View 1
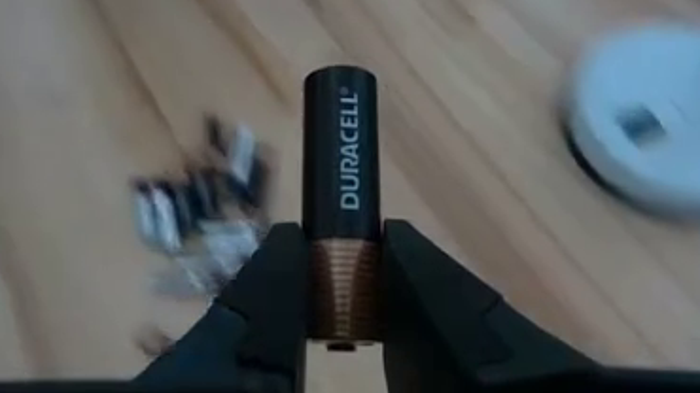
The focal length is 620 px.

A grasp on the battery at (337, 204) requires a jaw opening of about 0.013 m.
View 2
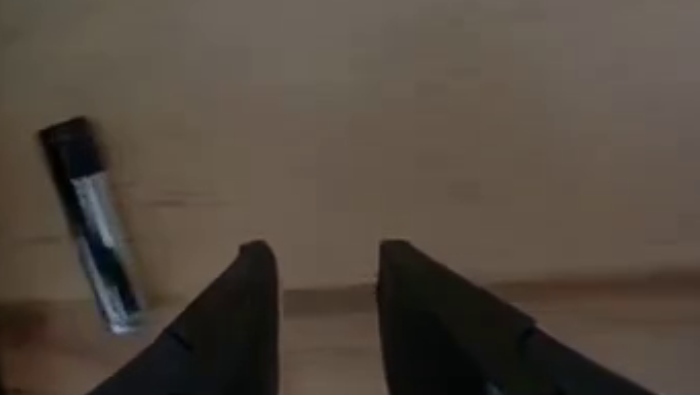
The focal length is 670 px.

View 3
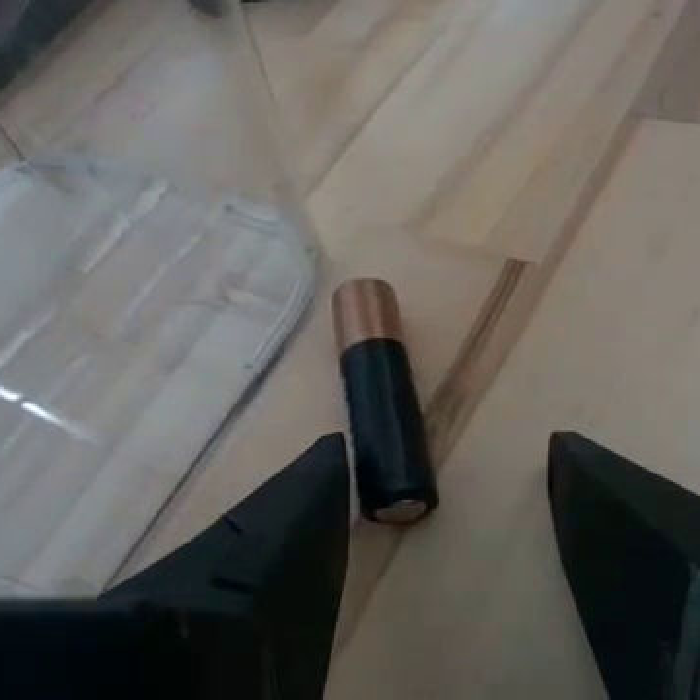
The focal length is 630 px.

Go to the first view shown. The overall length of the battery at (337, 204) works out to 0.049 m.
